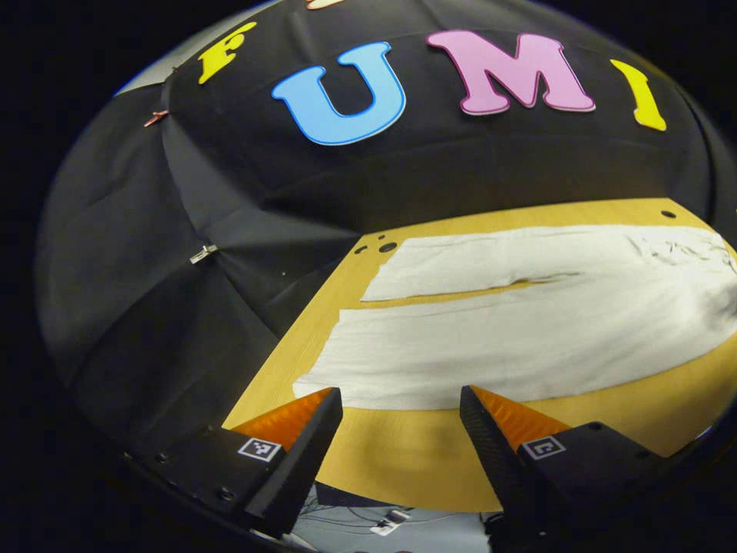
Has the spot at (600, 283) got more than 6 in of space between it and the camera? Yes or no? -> yes
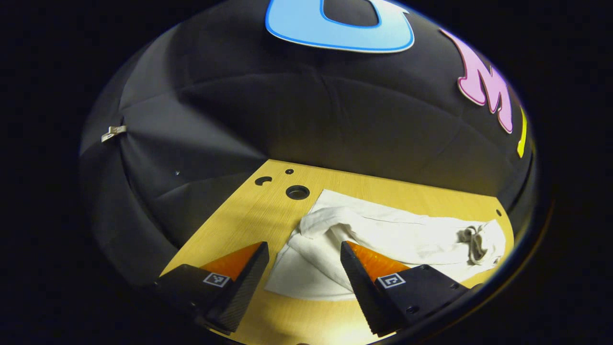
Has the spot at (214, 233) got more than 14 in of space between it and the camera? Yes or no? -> no
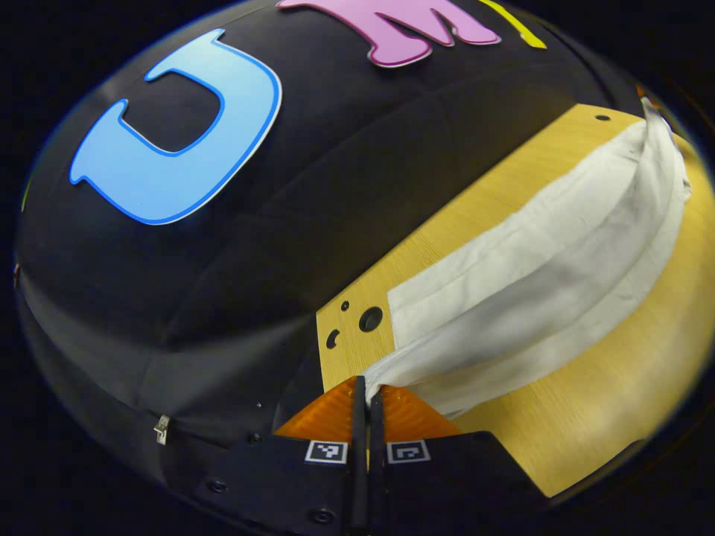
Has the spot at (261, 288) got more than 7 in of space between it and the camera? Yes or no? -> yes
